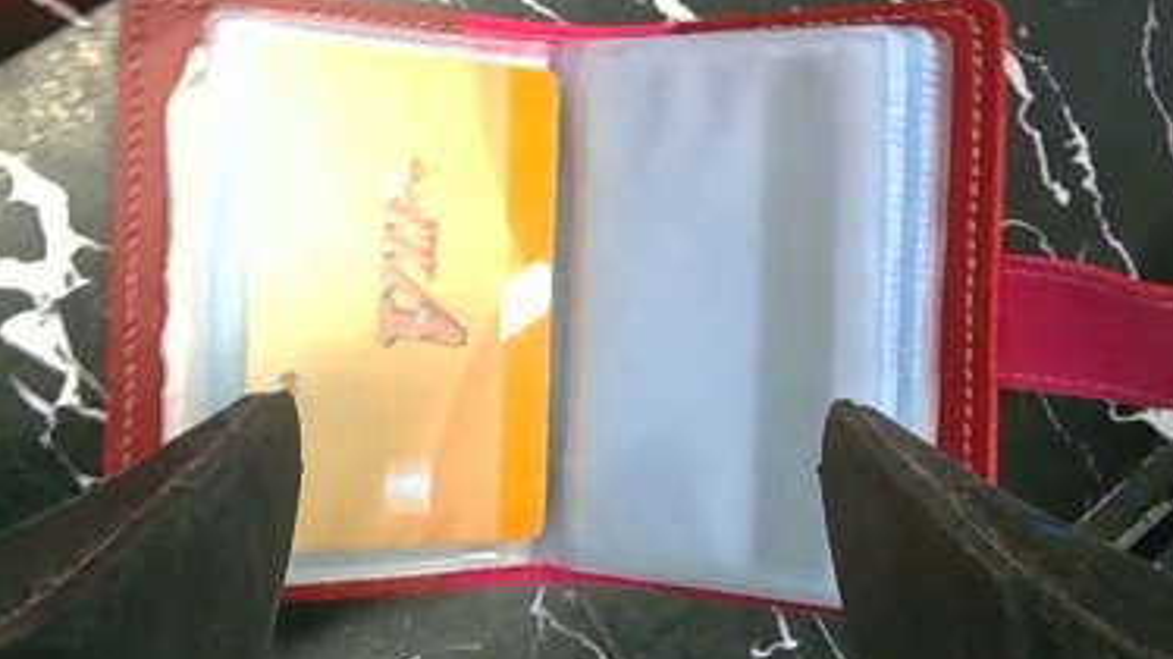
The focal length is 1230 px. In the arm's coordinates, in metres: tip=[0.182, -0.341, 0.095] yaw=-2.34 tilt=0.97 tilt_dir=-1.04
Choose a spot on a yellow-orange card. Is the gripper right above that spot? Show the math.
Yellow-orange card: pixel (403, 164)
Spot straight below the gripper: (420, 402)
Offset right in the picture ≈ -0.004 m
Offset up in the picture ≈ 0.040 m
Picture right, in the arm's axes = (cos(yaw), sin(yaw)) = (cos(-2.34), sin(-2.34)) = (-0.696, -0.718)
Picture up, in the arm's axes = (-sin(yaw), cos(yaw)) = (0.718, -0.696)
Move = offset right × picture right + offset up × picture up = -0.004 × (-0.696, -0.718) + 0.040 × (0.718, -0.696) = (0.032, -0.025) m
Target = tip + move = (0.182, -0.341) + (0.032, -0.025) = (0.214, -0.366) m
Length of the move = √(0.032² + (-0.025)²) = 0.041 m
Lined up (within 0.02 m)? 0.041 ≥ 0.02, so no
